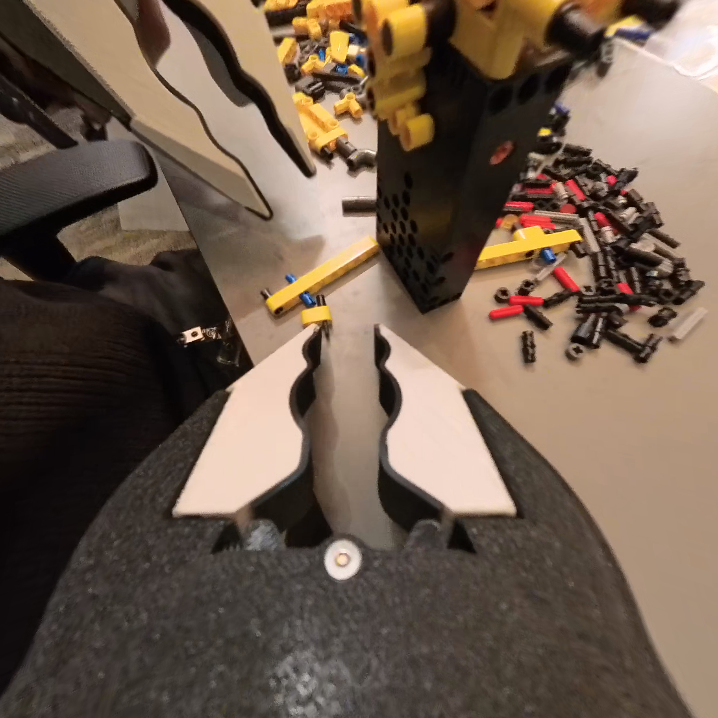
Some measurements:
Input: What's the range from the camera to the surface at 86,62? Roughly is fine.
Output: ~0.12 m.
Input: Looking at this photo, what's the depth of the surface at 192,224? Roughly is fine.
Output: ~0.20 m.
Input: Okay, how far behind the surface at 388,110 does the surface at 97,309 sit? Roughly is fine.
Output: ~0.11 m.
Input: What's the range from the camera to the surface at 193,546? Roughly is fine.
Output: ~0.06 m.
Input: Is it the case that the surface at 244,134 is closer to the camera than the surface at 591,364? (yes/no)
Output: No.
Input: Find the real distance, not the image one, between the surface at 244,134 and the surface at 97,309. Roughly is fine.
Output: ~0.16 m.
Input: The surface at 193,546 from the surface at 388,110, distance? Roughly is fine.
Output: ~0.12 m.
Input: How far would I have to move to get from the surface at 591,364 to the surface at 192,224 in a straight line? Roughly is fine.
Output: ~0.24 m.
